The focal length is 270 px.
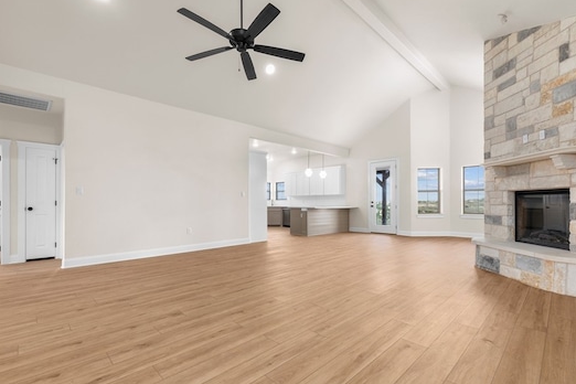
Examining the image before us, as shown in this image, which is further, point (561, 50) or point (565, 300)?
point (561, 50)

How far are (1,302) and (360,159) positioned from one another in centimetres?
864

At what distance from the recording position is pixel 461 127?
24.3ft

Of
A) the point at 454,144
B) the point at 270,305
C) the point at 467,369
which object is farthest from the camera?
the point at 454,144

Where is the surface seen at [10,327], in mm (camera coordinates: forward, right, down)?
(2083, -2210, 1080)

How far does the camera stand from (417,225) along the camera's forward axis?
772 cm

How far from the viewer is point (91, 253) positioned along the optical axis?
4247mm

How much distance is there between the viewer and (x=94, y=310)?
94.8 inches

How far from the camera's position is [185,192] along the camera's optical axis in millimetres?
5470

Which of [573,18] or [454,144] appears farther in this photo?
[454,144]

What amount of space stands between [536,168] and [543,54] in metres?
1.40

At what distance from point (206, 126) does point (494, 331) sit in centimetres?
557

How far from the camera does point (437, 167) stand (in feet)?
25.3

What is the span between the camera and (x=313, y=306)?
2480 millimetres

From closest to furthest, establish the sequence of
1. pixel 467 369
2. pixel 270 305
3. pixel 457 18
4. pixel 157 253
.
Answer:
pixel 467 369 < pixel 270 305 < pixel 457 18 < pixel 157 253

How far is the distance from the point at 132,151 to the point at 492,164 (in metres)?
5.62

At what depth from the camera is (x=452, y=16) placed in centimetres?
412

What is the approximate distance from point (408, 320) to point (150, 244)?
4.42 metres

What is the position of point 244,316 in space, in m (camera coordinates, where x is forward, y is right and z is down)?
(2.26, -0.37, 1.06)

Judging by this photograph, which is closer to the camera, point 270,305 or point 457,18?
point 270,305

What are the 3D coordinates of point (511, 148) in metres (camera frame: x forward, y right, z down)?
(3.91, 3.09, -0.59)

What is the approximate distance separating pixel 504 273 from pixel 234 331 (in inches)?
138

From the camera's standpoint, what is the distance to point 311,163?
34.6ft
